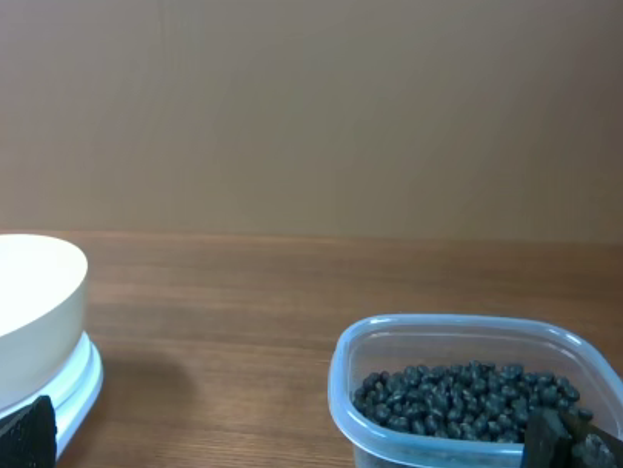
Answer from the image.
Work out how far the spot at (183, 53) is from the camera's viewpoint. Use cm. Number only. 56.5
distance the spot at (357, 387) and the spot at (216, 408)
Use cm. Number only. 11.0
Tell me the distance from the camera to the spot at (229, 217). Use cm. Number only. 64.1
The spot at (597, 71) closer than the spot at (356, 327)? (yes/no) No
